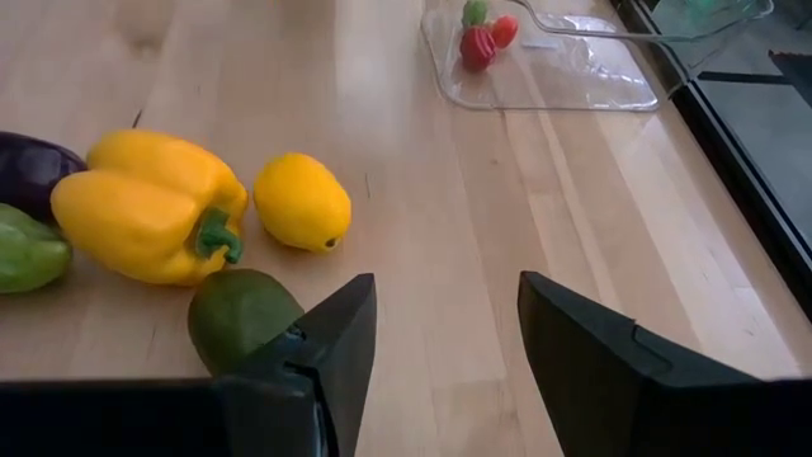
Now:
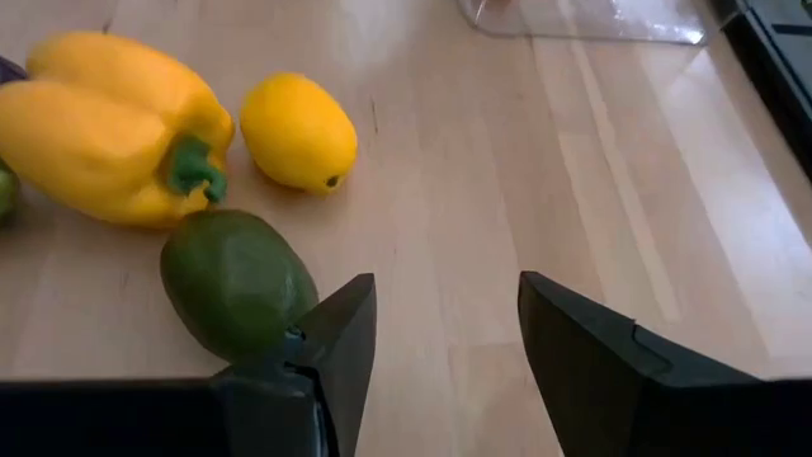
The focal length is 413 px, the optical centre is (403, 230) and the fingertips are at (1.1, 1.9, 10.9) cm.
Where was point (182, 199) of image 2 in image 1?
[204, 261]
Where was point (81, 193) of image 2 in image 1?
[123, 259]
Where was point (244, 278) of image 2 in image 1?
[258, 328]
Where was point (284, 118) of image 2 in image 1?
[290, 191]
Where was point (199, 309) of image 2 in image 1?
[221, 354]
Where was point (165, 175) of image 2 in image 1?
[193, 243]
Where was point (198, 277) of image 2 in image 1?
[220, 327]
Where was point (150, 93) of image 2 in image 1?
[183, 177]
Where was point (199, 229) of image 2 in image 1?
[221, 286]
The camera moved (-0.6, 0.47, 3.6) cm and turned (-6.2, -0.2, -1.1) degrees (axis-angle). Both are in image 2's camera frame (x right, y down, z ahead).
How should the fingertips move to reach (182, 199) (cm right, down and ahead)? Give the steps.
In image 1: (204, 261)
Lens distortion: small
Corrected for the turn = (204, 261) rotated by (6.2, 0.2, 1.1) degrees = (206, 212)
Disparity in x = 206 - 182 = 24 px
Pixels from centre = 206 - 403 = -197 px
Depth = (focal length · move right - pixels from centre · move ahead) / disparity = (413 · (-0.6) - (-197) · 3.6) / 24 = (-247.8 - (-709.2)) / 24 = 461.4 / 24 = 19.2 cm
Right of the camera = (x - centre x) · depth / focal length = (182 - 403) · 19.2 / 413 = -10.3 cm
Down from the camera = (y - centre y) · depth / focal length = (199 - 230) · 19.2 / 413 = -1.4 cm
From the fingertips = (right, down, depth) - fingertips = (-10.3, -1.4, 19.2) - (1.1, 1.9, 10.9) = (-11.4, -3.3, 8.3) cm
Is that point where the fingertips would close? no
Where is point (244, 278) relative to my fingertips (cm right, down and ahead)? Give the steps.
In image 1: (258, 328)
Lens distortion: small
Corrected for the turn = (258, 328) rotated by (6.2, 0.2, 1.1) degrees = (261, 279)
Disparity in x = 261 - 244 = 17 px
Pixels from centre = 261 - 403 = -142 px
Depth = (focal length · move right - pixels from centre · move ahead) / disparity = (413 · (-0.6) - (-142) · 3.6) / 17 = (-247.8 - (-511.2)) / 17 = 263.4 / 17 = 15.5 cm
Right of the camera = (x - centre x) · depth / focal length = (244 - 403) · 15.5 / 413 = -6.0 cm
Down from the camera = (y - centre y) · depth / focal length = (278 - 230) · 15.5 / 413 = 1.8 cm
From the fingertips = (right, down, depth) - fingertips = (-6.0, 1.8, 15.5) - (1.1, 1.9, 10.9) = (-7.1, -0.1, 4.6) cm
Is that point where the fingertips would close? no
